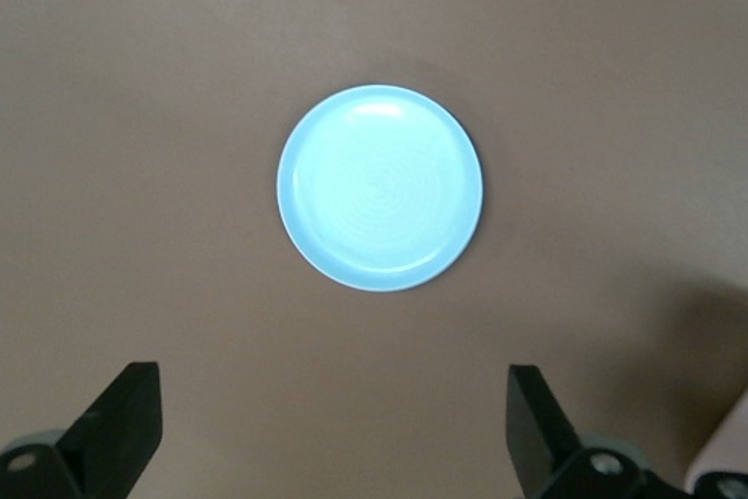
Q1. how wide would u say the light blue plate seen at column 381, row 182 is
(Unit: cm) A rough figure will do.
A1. 19 cm

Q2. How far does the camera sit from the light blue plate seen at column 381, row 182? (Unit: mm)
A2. 544 mm

